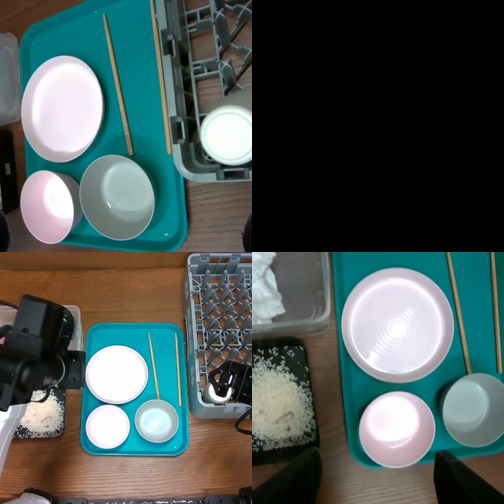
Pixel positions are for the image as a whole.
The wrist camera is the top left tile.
From the tips of the fingers, how far forward along the approach axis is the tiny white cup at column 240, row 130?
Options: 5.1 in | 15.6 in | 9.0 in
5.1 in
Identify whether the tiny white cup at column 240, row 130 is left or right of the gripper in the image.
Options: left | right
right
